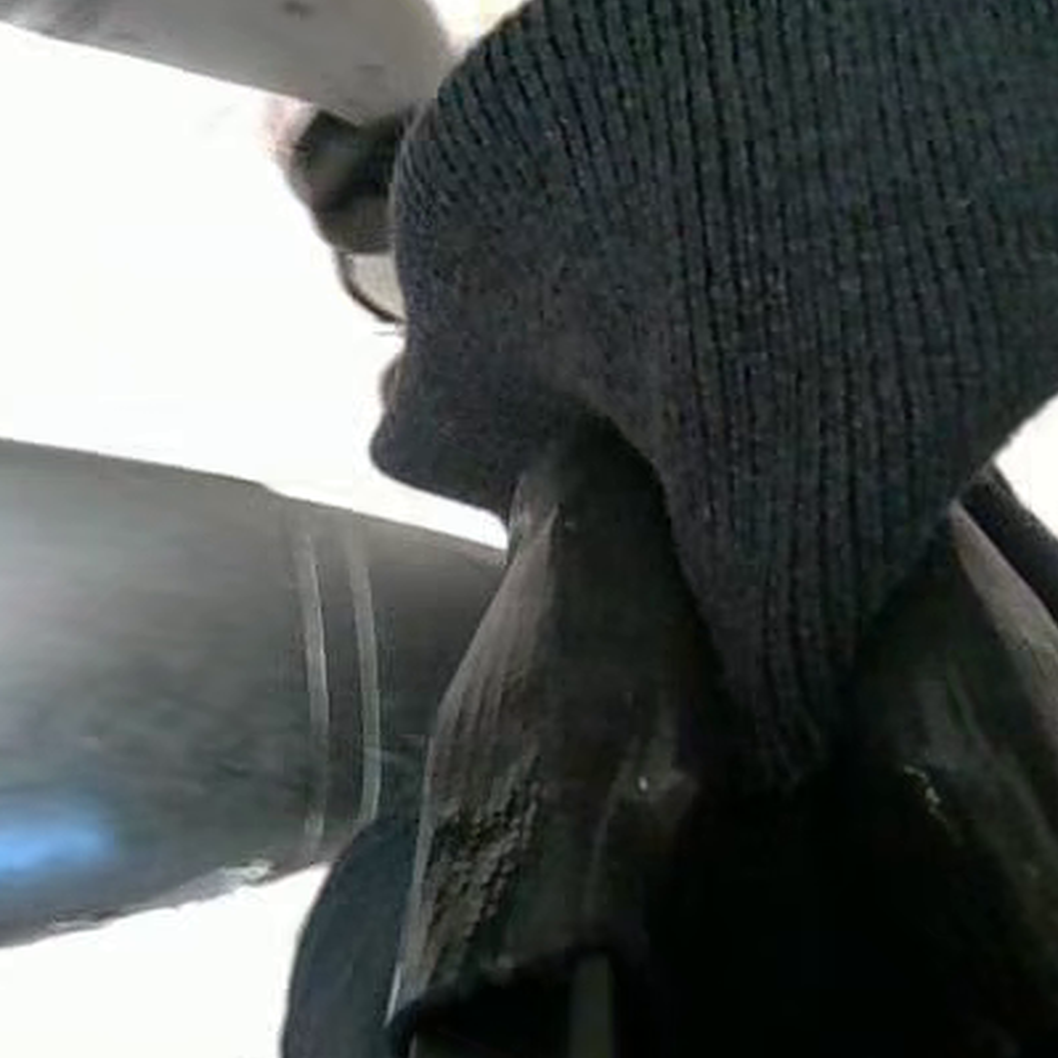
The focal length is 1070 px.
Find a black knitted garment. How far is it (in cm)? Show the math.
Location: (780, 202)
Edge pixels: (497, 32), (1032, 410)
Apparent size = √((1032 - 497)² + (410 - 32)²) = 655 px
True size ≈ 3.9 cm
Depth = focal length · true size / apparent size = 1070 · 3.9 / 655 = 6.4 cm
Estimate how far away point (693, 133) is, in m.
0.061
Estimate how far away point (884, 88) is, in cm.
5.9
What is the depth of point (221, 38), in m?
0.299
